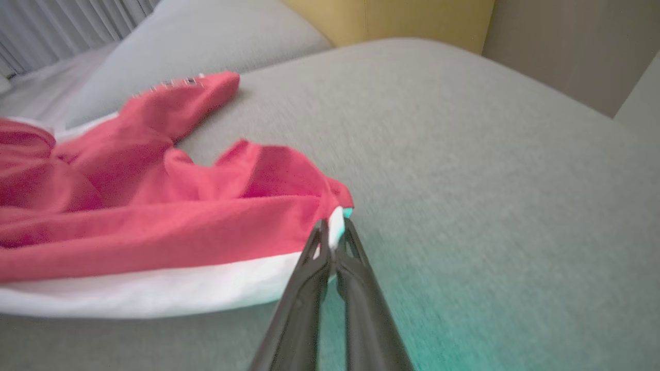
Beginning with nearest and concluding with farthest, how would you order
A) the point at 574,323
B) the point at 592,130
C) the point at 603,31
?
the point at 574,323, the point at 592,130, the point at 603,31

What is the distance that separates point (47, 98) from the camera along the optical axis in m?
1.71

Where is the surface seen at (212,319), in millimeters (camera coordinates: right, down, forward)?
(-55, 53, 118)

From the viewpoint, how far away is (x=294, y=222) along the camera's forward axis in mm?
121

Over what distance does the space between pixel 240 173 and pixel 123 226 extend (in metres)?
0.06

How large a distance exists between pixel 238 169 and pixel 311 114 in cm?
10.0

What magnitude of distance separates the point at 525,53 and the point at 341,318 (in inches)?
25.30

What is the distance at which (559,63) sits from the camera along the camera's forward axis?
445 millimetres

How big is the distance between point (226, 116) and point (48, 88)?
2817mm

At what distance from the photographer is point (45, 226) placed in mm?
124

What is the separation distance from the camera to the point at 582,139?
0.17m

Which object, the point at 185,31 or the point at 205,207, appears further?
the point at 185,31

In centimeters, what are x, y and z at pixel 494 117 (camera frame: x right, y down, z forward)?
(12.8, -7.0, 19.6)

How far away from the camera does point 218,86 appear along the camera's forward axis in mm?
240

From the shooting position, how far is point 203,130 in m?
0.22

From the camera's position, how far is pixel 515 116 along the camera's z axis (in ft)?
0.64

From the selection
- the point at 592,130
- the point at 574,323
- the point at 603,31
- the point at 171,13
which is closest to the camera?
the point at 574,323

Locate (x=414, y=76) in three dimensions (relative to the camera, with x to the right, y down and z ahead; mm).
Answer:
(85, -132, 254)

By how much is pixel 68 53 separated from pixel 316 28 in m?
3.58

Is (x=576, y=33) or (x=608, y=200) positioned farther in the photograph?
(x=576, y=33)

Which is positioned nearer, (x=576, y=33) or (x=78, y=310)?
(x=78, y=310)

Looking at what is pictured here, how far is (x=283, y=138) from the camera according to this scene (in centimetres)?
20.0

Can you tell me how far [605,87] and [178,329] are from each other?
67.9 centimetres
